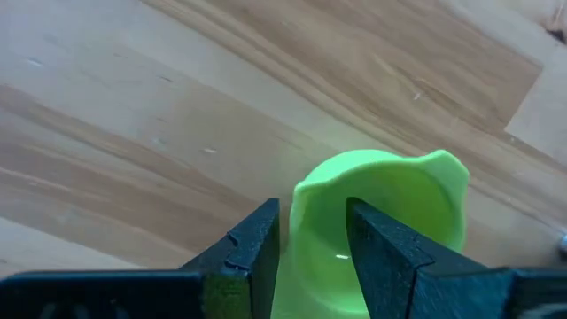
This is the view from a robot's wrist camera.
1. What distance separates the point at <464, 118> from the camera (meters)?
approx. 0.135 m
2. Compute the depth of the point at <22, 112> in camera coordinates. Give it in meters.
approx. 0.114 m
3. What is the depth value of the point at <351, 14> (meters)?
approx. 0.120 m
